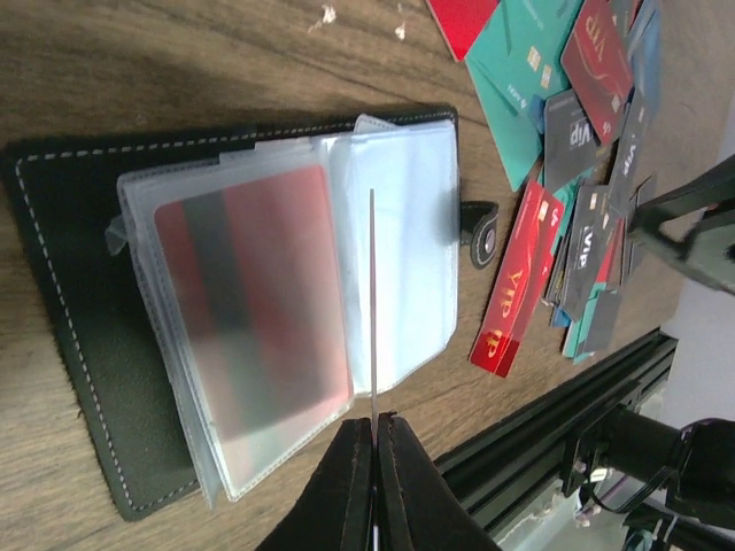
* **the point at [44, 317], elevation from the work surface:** 0mm
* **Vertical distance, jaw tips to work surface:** 66mm
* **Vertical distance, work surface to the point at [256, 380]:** 16mm
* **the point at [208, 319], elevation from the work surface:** 16mm
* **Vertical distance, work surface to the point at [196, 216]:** 16mm
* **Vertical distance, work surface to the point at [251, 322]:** 16mm
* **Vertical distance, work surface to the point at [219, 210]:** 15mm
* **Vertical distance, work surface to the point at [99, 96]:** 0mm
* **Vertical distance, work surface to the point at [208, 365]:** 17mm
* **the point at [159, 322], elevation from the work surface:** 19mm
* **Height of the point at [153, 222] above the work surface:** 16mm
